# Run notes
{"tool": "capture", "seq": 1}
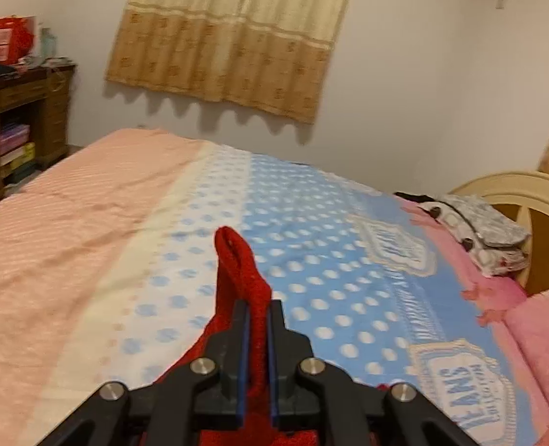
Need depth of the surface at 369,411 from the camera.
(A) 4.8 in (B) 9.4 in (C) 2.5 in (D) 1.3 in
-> (C) 2.5 in
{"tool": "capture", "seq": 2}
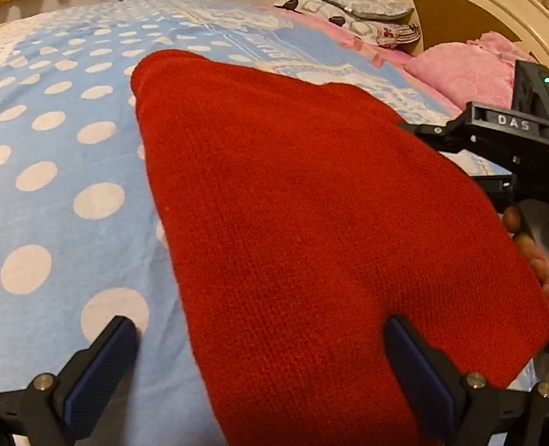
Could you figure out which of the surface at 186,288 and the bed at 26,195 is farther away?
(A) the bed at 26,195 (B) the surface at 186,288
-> (A) the bed at 26,195
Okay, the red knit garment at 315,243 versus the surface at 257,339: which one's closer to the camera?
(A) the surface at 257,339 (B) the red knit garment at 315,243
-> (A) the surface at 257,339
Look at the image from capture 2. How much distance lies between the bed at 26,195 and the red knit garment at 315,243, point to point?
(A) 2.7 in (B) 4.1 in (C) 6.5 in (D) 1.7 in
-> (C) 6.5 in
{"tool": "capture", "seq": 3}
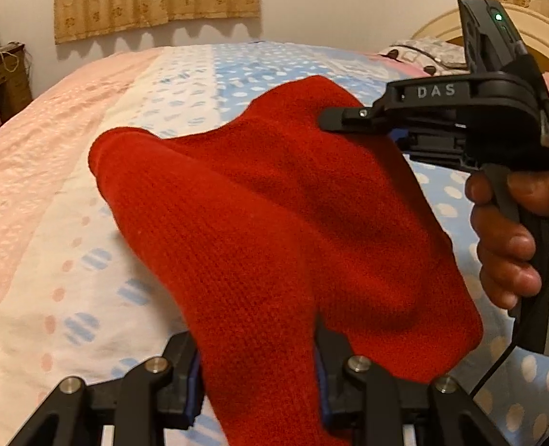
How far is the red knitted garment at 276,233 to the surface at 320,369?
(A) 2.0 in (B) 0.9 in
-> (A) 2.0 in
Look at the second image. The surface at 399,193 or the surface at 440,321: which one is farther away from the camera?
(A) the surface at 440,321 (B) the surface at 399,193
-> (B) the surface at 399,193
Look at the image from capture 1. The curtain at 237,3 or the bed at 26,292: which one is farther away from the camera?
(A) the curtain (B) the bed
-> (A) the curtain
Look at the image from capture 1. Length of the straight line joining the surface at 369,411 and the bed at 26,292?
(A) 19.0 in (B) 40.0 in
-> (A) 19.0 in
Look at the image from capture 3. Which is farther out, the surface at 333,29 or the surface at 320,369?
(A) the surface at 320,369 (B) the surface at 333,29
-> (B) the surface at 333,29
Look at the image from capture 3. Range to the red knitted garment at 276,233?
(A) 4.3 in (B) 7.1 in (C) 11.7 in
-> (A) 4.3 in
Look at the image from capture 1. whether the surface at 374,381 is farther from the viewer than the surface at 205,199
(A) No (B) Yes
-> (A) No
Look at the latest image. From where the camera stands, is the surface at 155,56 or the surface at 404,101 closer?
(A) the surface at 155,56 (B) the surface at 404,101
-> (B) the surface at 404,101
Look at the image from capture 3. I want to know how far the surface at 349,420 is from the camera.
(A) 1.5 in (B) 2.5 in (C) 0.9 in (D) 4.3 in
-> (B) 2.5 in
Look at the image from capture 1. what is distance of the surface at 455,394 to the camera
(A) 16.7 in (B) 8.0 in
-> (A) 16.7 in
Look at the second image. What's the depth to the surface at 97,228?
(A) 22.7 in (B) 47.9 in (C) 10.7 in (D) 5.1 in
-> (D) 5.1 in
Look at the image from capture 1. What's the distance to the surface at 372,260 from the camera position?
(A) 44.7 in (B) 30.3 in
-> (B) 30.3 in
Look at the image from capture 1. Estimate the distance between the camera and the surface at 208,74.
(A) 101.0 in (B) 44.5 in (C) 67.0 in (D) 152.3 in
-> (C) 67.0 in
